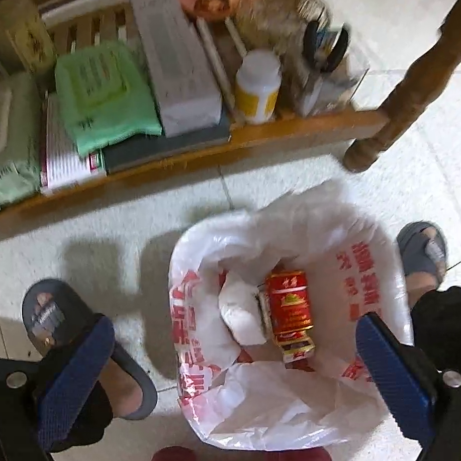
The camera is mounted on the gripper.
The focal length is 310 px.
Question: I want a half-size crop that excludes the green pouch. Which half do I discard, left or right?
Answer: Left

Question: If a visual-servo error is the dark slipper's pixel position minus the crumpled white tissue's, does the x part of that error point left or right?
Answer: Left

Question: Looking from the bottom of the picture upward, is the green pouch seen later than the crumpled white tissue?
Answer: Yes

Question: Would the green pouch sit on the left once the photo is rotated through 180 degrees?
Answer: No

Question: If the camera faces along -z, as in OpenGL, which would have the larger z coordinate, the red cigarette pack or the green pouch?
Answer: The green pouch

